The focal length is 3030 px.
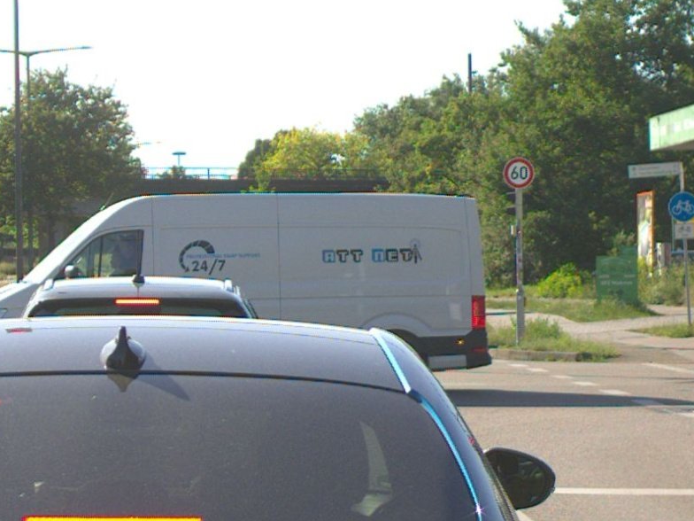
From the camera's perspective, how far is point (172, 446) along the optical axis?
498cm

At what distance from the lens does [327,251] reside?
125ft

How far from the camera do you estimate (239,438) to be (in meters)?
5.15

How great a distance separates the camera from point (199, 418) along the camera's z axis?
481 centimetres

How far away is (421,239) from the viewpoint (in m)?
38.3

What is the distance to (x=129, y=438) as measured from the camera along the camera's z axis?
16.5ft

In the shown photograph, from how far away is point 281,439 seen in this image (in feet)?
17.4

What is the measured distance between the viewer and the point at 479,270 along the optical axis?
126ft

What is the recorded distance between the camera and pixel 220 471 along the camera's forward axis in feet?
16.4
